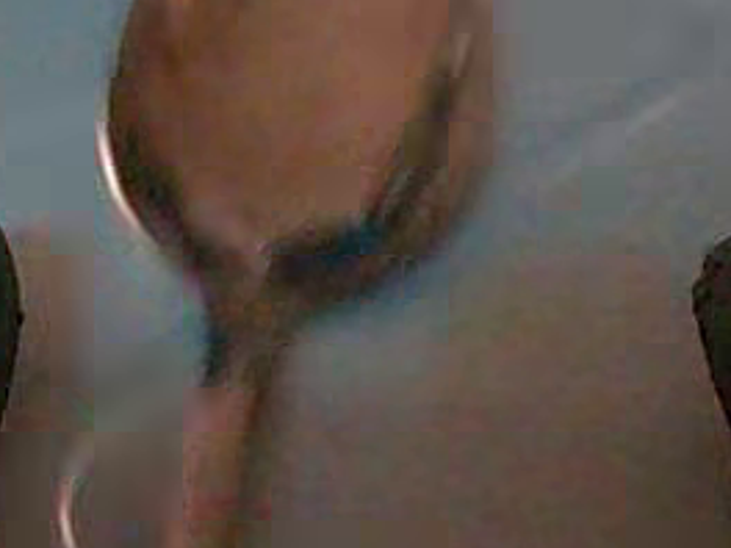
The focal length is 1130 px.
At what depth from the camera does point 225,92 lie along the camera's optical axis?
0.112m

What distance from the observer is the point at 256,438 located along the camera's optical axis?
0.100 metres

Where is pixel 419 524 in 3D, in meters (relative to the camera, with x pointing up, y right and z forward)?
(-0.021, 0.004, 0.099)

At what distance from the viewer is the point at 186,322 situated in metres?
0.105

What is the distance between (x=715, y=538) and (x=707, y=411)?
0.013 metres

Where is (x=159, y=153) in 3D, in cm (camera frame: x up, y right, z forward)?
(1.2, -2.1, 11.0)

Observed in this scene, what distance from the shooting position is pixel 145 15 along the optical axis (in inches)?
4.55

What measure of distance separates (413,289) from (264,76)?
2.7 cm

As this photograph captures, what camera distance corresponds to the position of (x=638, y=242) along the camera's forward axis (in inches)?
4.78

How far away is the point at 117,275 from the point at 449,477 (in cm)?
3.8

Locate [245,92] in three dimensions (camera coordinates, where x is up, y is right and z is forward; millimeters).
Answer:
(18, -12, 113)

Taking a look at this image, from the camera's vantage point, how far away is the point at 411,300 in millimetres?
113

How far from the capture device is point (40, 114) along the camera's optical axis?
12.6cm

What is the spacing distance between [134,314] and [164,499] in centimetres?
2.2

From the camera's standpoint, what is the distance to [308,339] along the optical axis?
0.107 metres

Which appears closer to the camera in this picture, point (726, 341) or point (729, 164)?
point (726, 341)

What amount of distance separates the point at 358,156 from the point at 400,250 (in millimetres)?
10

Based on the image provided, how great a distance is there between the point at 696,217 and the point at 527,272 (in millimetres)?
21

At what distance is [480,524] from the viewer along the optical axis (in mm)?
99

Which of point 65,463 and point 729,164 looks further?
point 729,164
